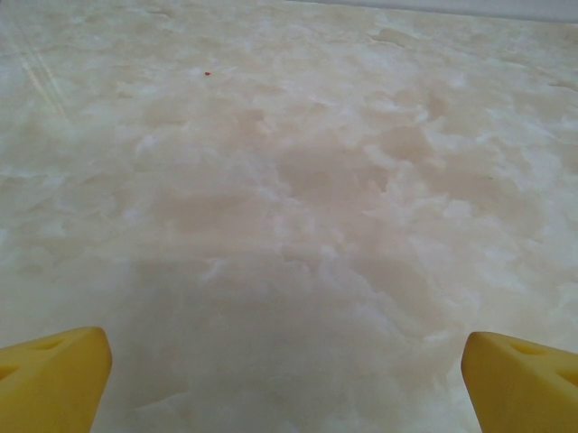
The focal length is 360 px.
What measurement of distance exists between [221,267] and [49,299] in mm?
85

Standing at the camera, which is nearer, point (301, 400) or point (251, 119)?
point (301, 400)

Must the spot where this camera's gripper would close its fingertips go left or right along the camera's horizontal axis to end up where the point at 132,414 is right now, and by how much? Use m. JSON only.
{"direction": "left", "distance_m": 0.064}

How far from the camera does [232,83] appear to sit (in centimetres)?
27.8

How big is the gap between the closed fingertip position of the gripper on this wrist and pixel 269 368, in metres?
0.076

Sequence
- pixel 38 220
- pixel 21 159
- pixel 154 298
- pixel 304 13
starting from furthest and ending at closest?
pixel 304 13, pixel 21 159, pixel 38 220, pixel 154 298

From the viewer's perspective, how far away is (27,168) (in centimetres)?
21.8

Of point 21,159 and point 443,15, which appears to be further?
point 443,15

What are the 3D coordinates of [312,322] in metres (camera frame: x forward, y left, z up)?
(0.175, -0.014, -0.051)

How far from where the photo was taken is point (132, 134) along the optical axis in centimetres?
23.9

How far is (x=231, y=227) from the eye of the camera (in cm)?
20.3

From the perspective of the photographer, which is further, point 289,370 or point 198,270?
point 198,270

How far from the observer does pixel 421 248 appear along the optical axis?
0.203 meters

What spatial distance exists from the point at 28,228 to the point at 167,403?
125 millimetres

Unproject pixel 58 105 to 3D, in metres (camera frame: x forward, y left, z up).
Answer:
(0.251, 0.161, 0.081)

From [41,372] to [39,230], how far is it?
0.154 m

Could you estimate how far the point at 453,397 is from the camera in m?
0.159

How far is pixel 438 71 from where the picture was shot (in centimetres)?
30.5

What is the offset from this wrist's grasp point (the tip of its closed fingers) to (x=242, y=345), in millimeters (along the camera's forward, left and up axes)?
(72, 20, -25)

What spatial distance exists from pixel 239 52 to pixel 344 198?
17.1 centimetres

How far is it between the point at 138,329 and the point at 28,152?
5.74 inches

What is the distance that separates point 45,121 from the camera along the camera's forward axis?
0.793 feet

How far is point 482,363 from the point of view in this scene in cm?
8.6

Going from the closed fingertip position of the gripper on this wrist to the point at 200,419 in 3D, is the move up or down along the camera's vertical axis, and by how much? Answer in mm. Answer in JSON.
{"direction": "down", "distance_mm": 50}

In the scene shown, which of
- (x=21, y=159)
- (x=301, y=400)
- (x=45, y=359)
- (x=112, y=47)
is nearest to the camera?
(x=45, y=359)

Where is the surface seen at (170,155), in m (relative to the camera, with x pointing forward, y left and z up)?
(0.231, 0.073, 0.042)

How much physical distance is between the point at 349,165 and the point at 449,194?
0.218 ft
